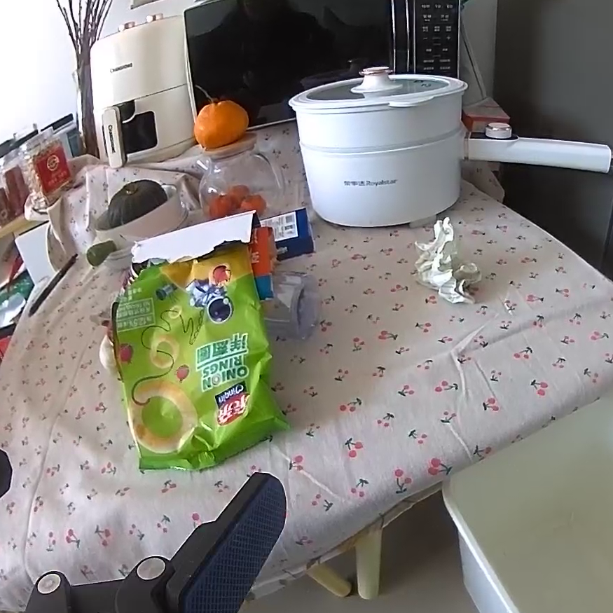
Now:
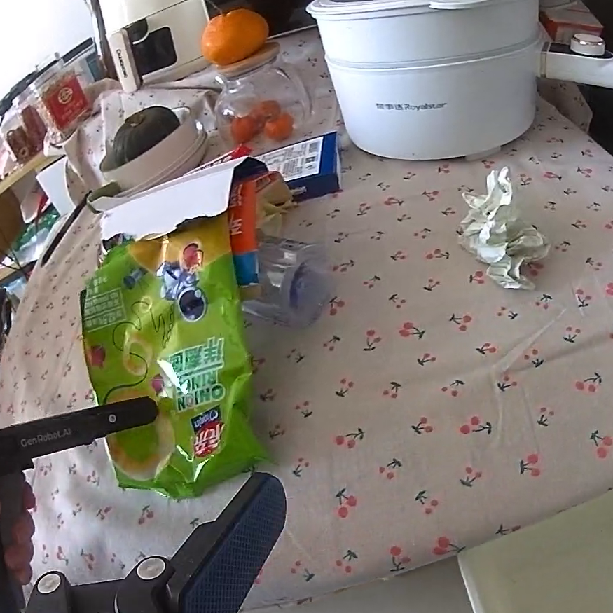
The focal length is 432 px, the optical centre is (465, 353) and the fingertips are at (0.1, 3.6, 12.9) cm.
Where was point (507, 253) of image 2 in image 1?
[453, 276]
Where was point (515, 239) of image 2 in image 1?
[457, 268]
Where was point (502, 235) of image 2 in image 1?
[448, 264]
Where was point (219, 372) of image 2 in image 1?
[244, 357]
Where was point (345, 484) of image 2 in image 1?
[351, 435]
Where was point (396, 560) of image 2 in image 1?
[400, 481]
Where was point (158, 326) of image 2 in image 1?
[187, 328]
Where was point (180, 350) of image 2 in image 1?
[208, 343]
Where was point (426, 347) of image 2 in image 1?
[400, 343]
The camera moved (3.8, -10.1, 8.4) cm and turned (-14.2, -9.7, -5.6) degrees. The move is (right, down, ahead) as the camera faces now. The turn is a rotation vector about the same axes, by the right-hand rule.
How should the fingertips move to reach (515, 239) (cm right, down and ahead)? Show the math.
Match in image 1: (457, 268)
Lens distortion: small
With the camera's turn undone = (457, 268) rotated by (14.2, 9.7, 5.6) degrees = (548, 150)
Disparity in y = 150 - 239 = -89 px
Pixels from centre = 150 - 353 = -203 px
Depth = (focal length * move down - pixels from centre * move ahead) / disparity = (432 * (-10.1) - (-203) * 8.4) / (-89) = (-4363.2 - (-1705.2)) / (-89) = -2658 / (-89) = 29.9 cm
Right of the camera = (x - centre x) * depth / focal length = (515 - 465) * 29.9 / 432 = 3.5 cm
Down from the camera = (y - centre y) * depth / focal length = (239 - 353) * 29.9 / 432 = -7.9 cm
Offset = (right, down, depth) - fingertips = (3.5, -7.9, 29.9) - (0.1, 3.6, 12.9) = (3.4, -11.5, 17.0) cm
Between the fingers? no
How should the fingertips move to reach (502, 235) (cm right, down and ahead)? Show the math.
Match in image 1: (448, 264)
Lens distortion: small
With the camera's turn undone = (448, 264) rotated by (14.2, 9.7, 5.6) degrees = (539, 145)
Disparity in y = 145 - 235 = -90 px
Pixels from centre = 145 - 353 = -208 px
Depth = (focal length * move down - pixels from centre * move ahead) / disparity = (432 * (-10.1) - (-208) * 8.4) / (-90) = (-4363.2 - (-1747.2)) / (-90) = -2616 / (-90) = 29.1 cm
Right of the camera ~ 2.5 cm
Down from the camera ~ -8.2 cm
Offset = (right, down, depth) - fingertips = (2.5, -8.2, 29.1) - (0.1, 3.6, 12.9) = (2.4, -11.8, 16.2) cm
Between the fingers? no
